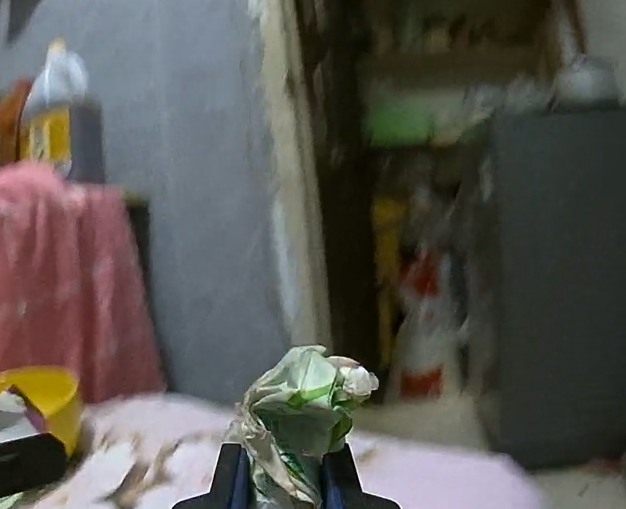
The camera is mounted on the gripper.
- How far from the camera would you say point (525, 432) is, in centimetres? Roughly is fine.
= 103
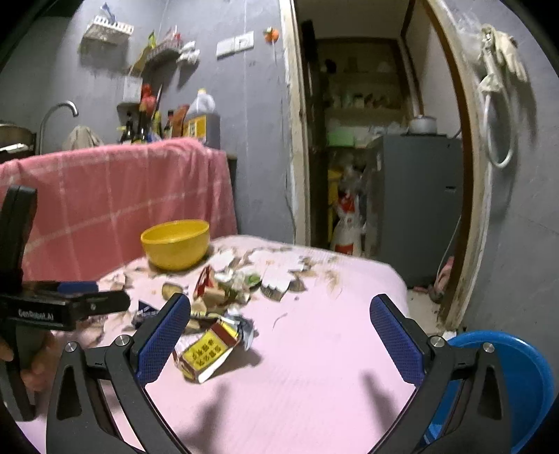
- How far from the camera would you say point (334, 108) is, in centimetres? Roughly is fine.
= 167
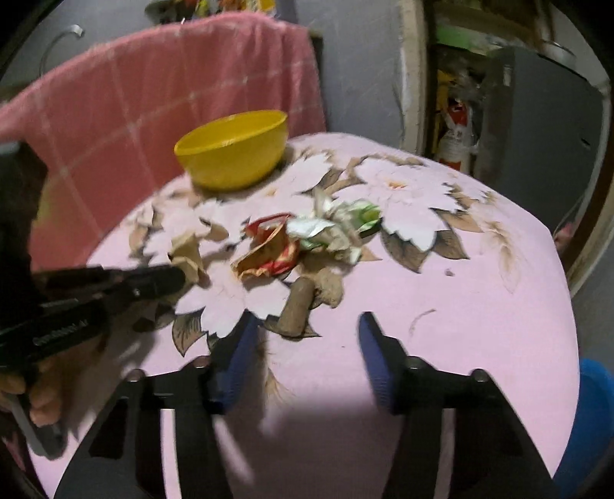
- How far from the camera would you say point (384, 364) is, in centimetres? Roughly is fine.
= 8
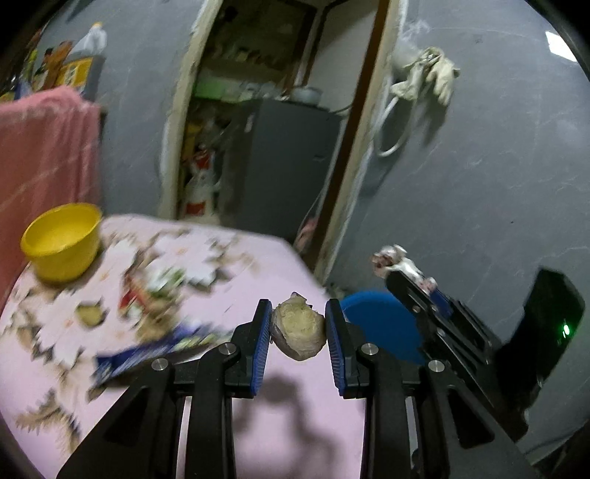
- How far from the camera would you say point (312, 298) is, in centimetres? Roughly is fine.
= 29
